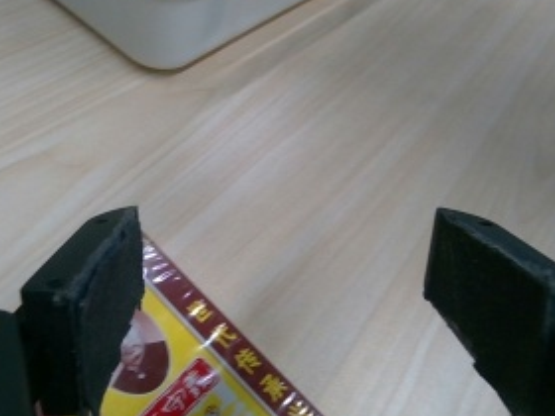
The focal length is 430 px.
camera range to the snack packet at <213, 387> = 12.7 centimetres
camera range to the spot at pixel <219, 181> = 19.9 centimetres
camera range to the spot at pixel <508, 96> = 29.5 centimetres
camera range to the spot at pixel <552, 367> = 7.2 centimetres
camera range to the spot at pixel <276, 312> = 17.3 centimetres
